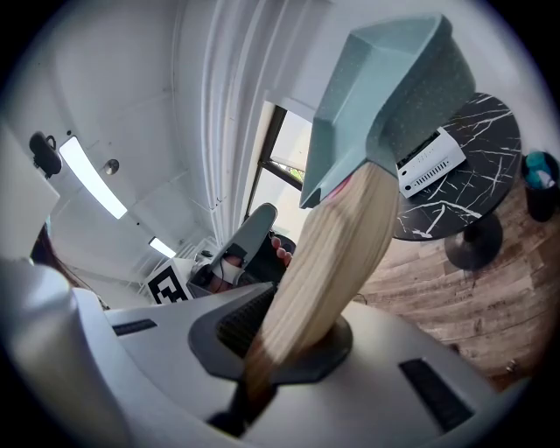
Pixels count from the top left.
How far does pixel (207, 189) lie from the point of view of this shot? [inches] ~62 in
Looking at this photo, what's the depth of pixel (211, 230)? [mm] ~3907 mm
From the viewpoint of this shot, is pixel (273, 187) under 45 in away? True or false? False
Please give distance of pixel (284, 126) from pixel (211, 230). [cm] ~361 cm
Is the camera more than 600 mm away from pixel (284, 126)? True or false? True
